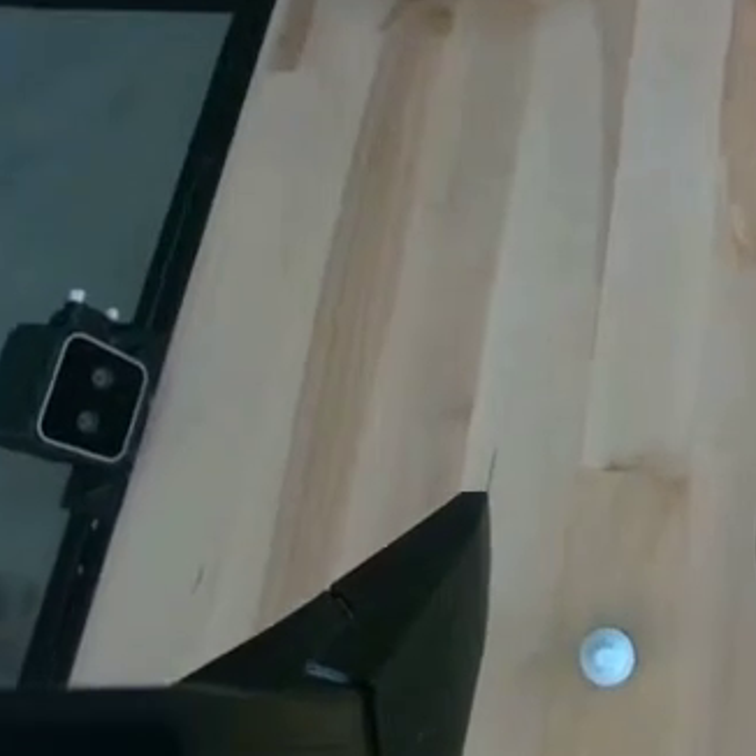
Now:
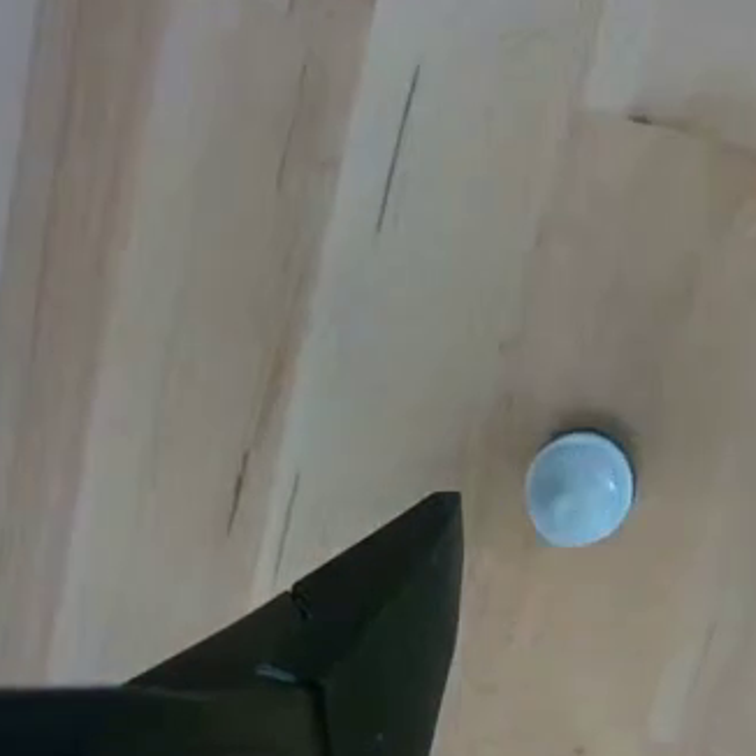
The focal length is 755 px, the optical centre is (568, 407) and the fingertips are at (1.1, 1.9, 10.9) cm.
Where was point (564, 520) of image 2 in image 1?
[600, 667]
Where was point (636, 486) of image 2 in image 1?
[637, 656]
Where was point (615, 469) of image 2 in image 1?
[625, 645]
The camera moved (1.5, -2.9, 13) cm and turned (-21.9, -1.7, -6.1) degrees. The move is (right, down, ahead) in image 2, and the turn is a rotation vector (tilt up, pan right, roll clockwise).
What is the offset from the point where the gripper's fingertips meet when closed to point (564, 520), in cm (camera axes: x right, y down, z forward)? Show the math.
In image 1: (600, 667)
Lens distortion: small
Corrected for the turn = (600, 667) rotated by (21.9, 1.7, 6.1) degrees = (609, 372)
Parallax in y = 372 - 520 = -148 px
Pixels from centre = 372 - 407 = -35 px
Depth = (focal length · move down - pixels from centre · move ahead) / parallax = (755 · (-2.9) - (-35) · 13) / (-148) = (-2189.5 - (-455)) / (-148) = -1734.5 / (-148) = 11.7 cm
Right of the camera = (x - centre x) · depth / focal length = (564 - 568) · 11.7 / 755 = -0.1 cm
Down from the camera = (y - centre y) · depth / focal length = (520 - 407) · 11.7 / 755 = 1.8 cm
Offset = (right, down, depth) - fingertips = (-0.1, 1.8, 11.7) - (1.1, 1.9, 10.9) = (-1.2, -0.1, 0.8) cm
Would the fingertips close on that exact spot? maybe
